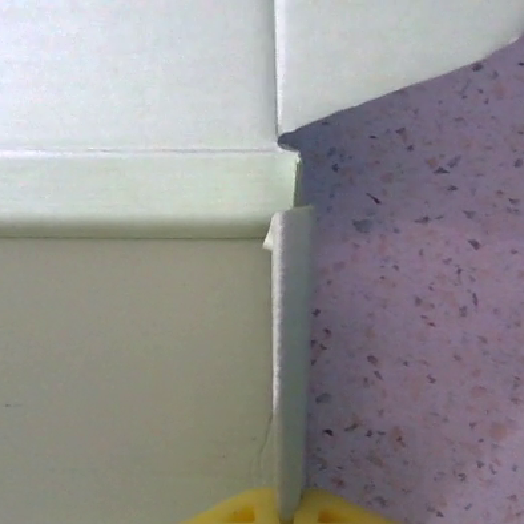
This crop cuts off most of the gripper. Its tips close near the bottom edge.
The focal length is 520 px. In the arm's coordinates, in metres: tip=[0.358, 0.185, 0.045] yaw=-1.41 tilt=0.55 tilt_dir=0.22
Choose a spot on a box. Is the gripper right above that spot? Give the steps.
Box: at (83, 326)
Where the gripper would land: (293, 479)
Error right in the picture ≈ -0.051 m
Error up in the picture ≈ 0.038 m
Picture right, in the arm's axes = (cos(yaw), sin(yaw)) = (cos(-1.41), sin(-1.41)) = (0.160, -0.987)
Picture up, in the arm's axes = (-sin(yaw), cos(yaw)) = (0.987, 0.160)
Move = error right × picture right + error up × picture up = -0.051 × (0.160, -0.987) + 0.038 × (0.987, 0.160) = (0.029, 0.056) m
New position = tip + move = (0.358, 0.185) + (0.029, 0.056) = (0.387, 0.241) m
Distance to move = √(0.029² + 0.056²) = 0.063 m
Lined up (within 0.02 m)? 0.063 ≥ 0.02, so no
